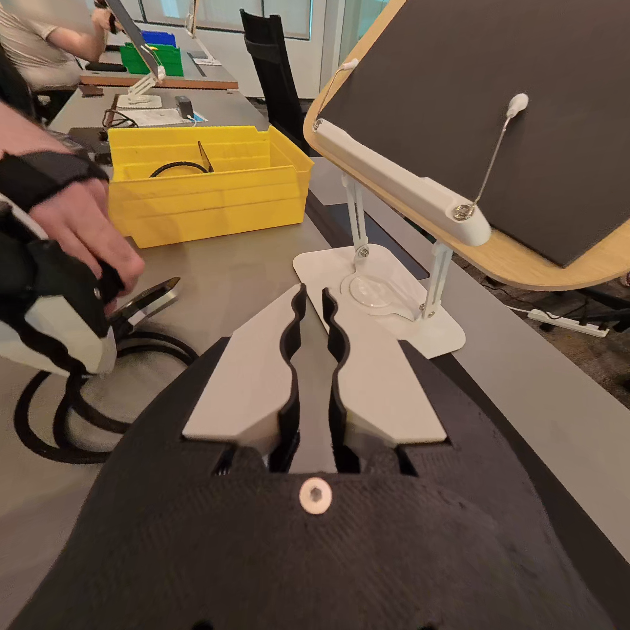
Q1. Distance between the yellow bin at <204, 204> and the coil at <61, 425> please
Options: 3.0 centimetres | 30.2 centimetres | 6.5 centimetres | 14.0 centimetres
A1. 30.2 centimetres

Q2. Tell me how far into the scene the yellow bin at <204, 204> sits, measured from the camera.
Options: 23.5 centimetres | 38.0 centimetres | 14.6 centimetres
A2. 38.0 centimetres

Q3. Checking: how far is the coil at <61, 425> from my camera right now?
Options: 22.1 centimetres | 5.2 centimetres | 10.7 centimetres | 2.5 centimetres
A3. 22.1 centimetres

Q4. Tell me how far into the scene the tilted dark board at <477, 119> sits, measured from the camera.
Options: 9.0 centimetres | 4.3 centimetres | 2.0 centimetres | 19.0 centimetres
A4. 19.0 centimetres

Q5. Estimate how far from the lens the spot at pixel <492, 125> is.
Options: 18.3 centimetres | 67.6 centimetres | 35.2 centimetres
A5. 18.3 centimetres

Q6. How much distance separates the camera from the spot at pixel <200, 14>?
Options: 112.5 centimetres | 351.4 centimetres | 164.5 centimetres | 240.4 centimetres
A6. 351.4 centimetres

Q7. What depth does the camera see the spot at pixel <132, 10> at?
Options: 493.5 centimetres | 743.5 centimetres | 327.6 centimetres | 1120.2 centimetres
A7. 327.6 centimetres

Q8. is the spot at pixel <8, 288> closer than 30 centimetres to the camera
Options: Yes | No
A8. Yes

